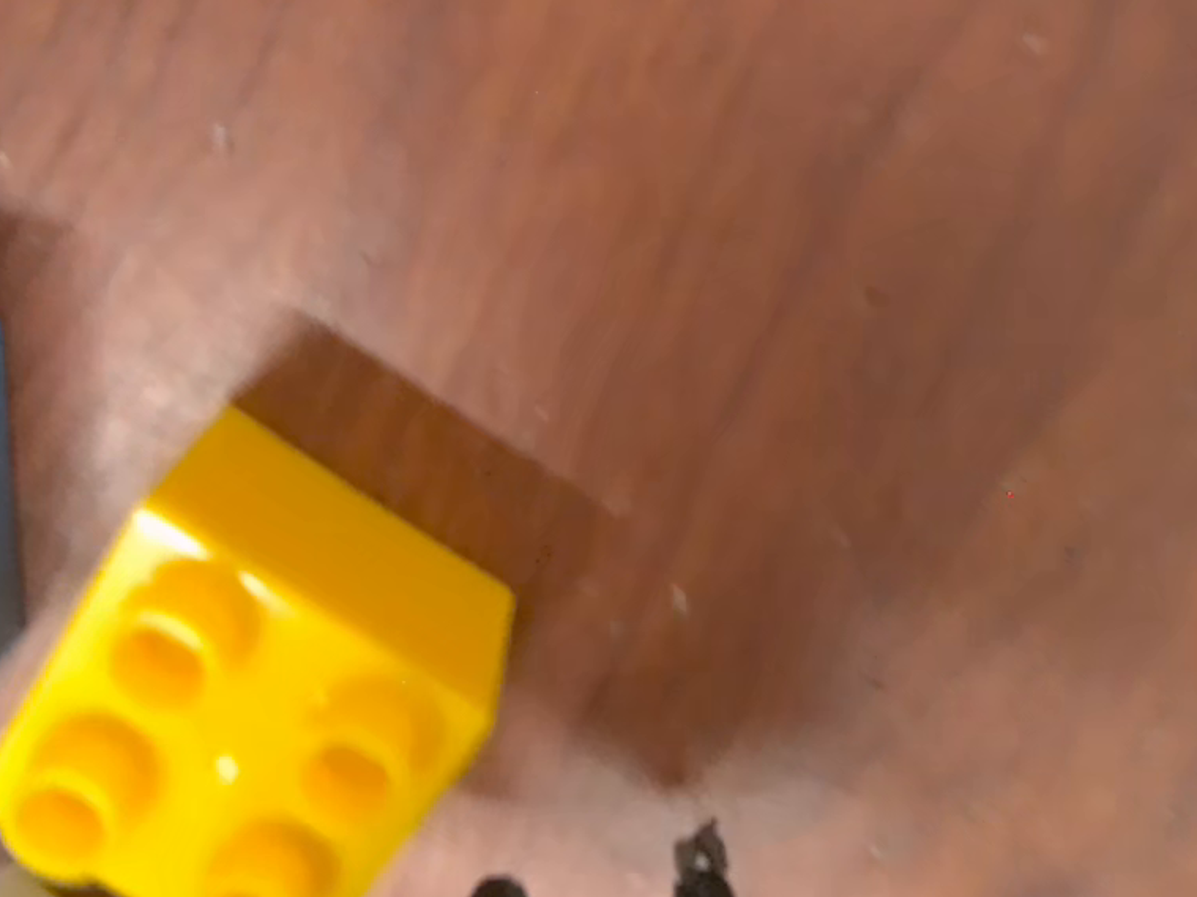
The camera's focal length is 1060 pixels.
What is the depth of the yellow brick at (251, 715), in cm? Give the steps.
Physical span ≈ 3.0 cm
Opposite edges: (82, 606), (420, 824)
Apparent span = √((420 − 82)² + (824 − 606)²) = 402 px
Depth = focal length × physical span ÷ apparent span = 1060 × 3.0 ÷ 402 = 7.9 cm
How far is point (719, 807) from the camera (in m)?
0.107
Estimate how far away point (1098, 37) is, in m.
0.086
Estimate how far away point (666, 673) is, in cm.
10.2
